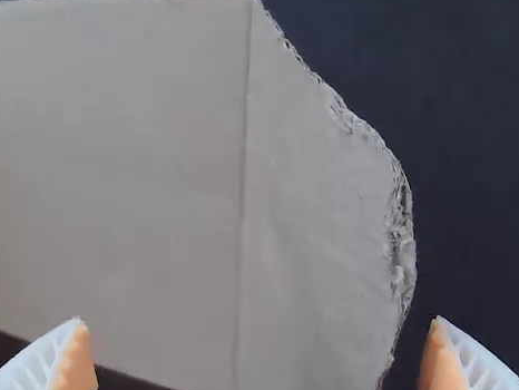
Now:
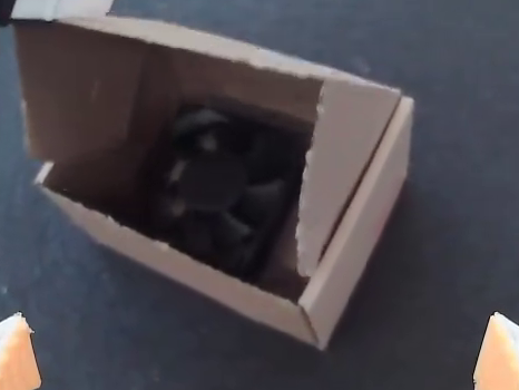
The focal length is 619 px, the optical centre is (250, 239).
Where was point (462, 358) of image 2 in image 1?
out of view
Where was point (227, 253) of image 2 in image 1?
out of view
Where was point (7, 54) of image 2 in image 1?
out of view
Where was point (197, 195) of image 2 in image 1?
out of view
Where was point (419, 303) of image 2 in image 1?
out of view
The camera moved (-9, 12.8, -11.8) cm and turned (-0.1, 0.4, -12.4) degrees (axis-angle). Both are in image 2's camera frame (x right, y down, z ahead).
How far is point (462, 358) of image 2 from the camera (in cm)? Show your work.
Same point in image 1: out of view, so can't triangulate
Depth by eye: about 33.5 cm
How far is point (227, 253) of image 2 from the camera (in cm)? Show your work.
Same point in image 1: out of view, so can't triangulate
Depth by eye: about 37.3 cm
